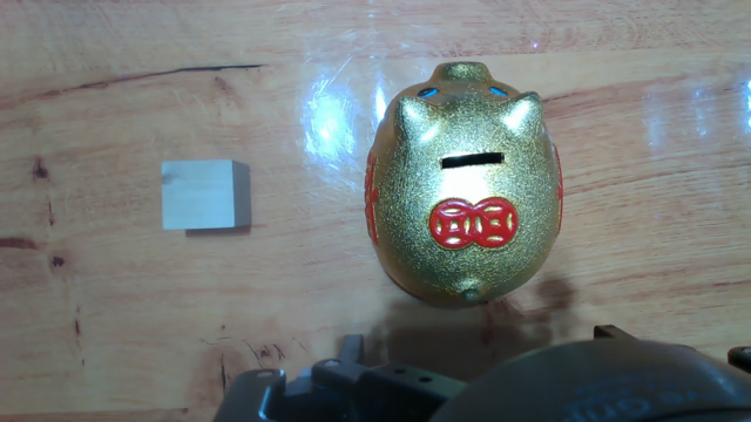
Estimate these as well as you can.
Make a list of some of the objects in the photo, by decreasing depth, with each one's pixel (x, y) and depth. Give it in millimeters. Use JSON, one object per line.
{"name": "white cube", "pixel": [196, 195], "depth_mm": 379}
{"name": "gold piggy bank", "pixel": [464, 181], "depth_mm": 305}

